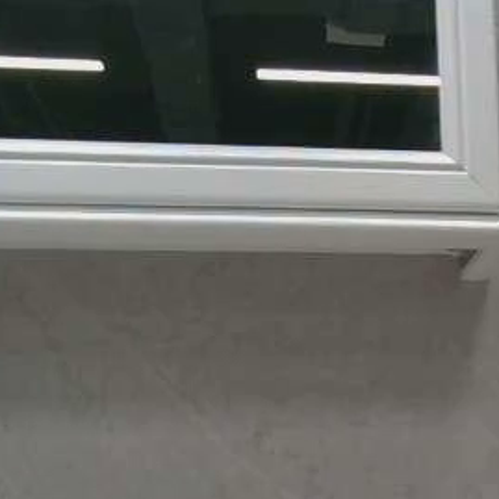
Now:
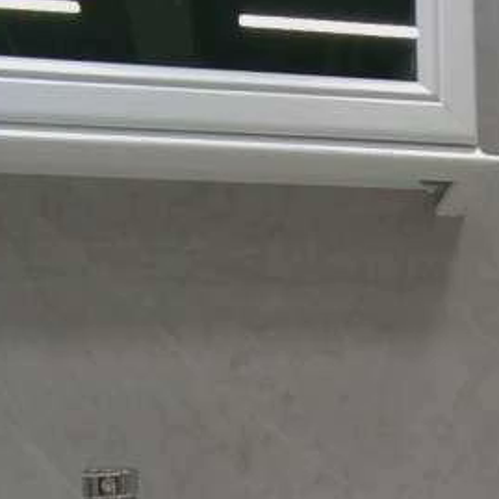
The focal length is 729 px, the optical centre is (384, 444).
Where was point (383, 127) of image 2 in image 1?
[407, 198]
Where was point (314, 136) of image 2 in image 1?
[337, 209]
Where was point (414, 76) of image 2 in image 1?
[438, 147]
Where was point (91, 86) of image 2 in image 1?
[114, 166]
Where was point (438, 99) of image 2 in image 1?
[463, 168]
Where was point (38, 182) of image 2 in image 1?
[59, 257]
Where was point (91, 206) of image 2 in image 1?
[113, 280]
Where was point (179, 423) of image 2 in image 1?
[201, 498]
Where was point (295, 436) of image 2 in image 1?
out of view
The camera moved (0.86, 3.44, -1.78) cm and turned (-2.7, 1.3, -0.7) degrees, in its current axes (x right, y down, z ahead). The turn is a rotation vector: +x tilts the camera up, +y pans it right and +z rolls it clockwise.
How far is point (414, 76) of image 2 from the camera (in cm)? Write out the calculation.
Match in image 1: (438, 147)
Lens distortion: small
With the camera's turn undone = (438, 147) rotated by (2.7, -1.3, 0.7) degrees = (426, 107)
Disparity in y = 107 - 76 = 31 px
Pixels from centre = 107 - 444 = -337 px
Depth = (focal length × move down - pixels from centre × move ahead) / disparity = (729 × 3.44 - (-337) × (-1.78)) / 31 = (2507.76 - 599.86) / 31 = 1907.9 / 31 = 61.5 cm
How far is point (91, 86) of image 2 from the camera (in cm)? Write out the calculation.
Match in image 1: (114, 166)
Lens distortion: small
With the camera's turn undone = (114, 166) rotated by (2.7, -1.3, 0.7) degrees = (93, 120)
Disparity in y = 120 - 86 = 34 px
Pixels from centre = 120 - 444 = -324 px
Depth = (focal length × move down - pixels from centre × move ahead) / disparity = (729 × 3.44 - (-324) × (-1.78)) / 34 = (2507.76 - 576.72) / 34 = 1931.04 / 34 = 56.8 cm
